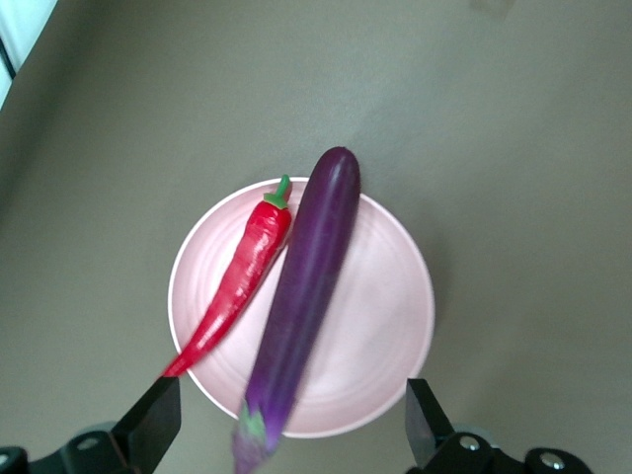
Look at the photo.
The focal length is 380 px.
For alignment with the chili @ (242, 280), the direction of travel is left.
Distance from the claw tips to the plate @ (385, 307) is estimated at fifteen centimetres.
To be level with the chili @ (242, 280), the gripper must still advance twelve centimetres.
